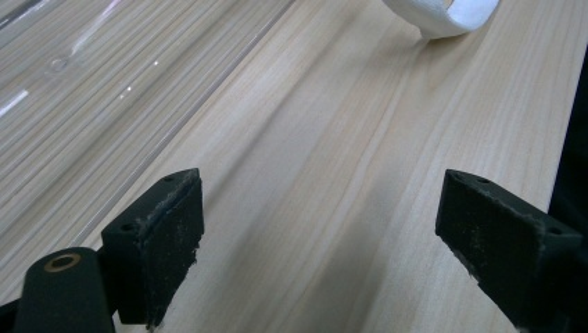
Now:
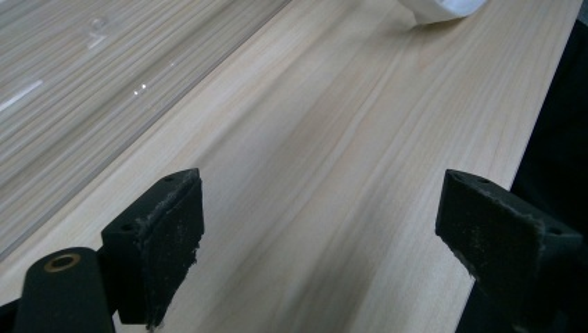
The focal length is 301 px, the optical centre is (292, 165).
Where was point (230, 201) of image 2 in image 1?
[230, 274]
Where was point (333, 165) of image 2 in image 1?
[343, 218]
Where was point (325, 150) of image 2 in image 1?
[332, 200]
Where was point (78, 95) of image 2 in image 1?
[41, 154]
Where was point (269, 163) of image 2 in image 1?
[270, 221]
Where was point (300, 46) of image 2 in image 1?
[293, 74]
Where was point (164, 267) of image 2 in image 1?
on the gripper
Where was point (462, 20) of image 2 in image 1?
[471, 32]
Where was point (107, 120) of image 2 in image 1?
[78, 183]
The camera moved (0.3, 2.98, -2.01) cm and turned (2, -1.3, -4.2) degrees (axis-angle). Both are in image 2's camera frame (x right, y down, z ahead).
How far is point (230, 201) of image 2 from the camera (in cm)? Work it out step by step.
In image 1: (230, 274)
Lens distortion: small
With the camera's turn undone = (230, 274) rotated by (-2, 1.3, 4.2) degrees = (228, 281)
Parallax in y = 281 - 201 = 80 px
Pixels from centre = 281 - 165 = 116 px
Depth = (focal length * move down - pixels from centre * move ahead) / parallax = (301 * 2.98 - 116 * (-2.01)) / 80 = (896.98 - (-233.16)) / 80 = 1130.14 / 80 = 14.1 cm
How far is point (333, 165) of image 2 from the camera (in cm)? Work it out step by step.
In image 1: (343, 218)
Lens distortion: small
With the camera's turn undone = (343, 218) rotated by (-2, 1.3, 4.2) degrees = (346, 233)
Parallax in y = 233 - 165 = 68 px
Pixels from centre = 233 - 165 = 68 px
Depth = (focal length * move down - pixels from centre * move ahead) / parallax = (301 * 2.98 - 68 * (-2.01)) / 68 = (896.98 - (-136.68)) / 68 = 1033.66 / 68 = 15.2 cm
